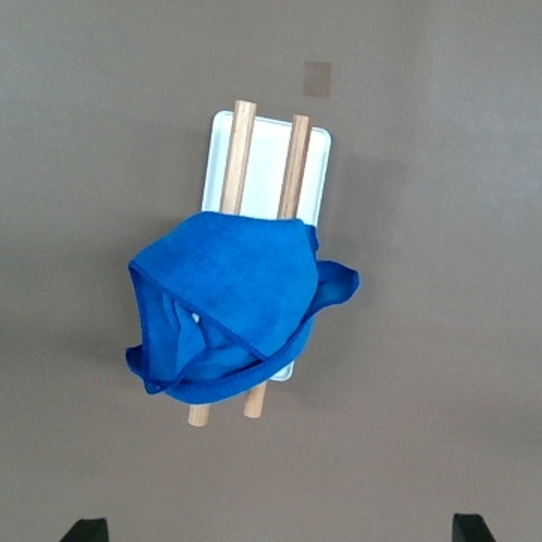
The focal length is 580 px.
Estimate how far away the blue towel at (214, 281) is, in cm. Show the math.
True size ≈ 13.4 cm
Edges: (175, 229), (279, 368)
Apparent size = √((279 − 175)² + (368 − 229)²) = 174 px
Depth = focal length × true size ÷ apparent size = 580 × 13.4 ÷ 174 = 44.7 cm
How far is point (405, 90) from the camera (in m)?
0.528
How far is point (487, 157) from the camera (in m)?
0.547
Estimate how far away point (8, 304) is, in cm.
54.7
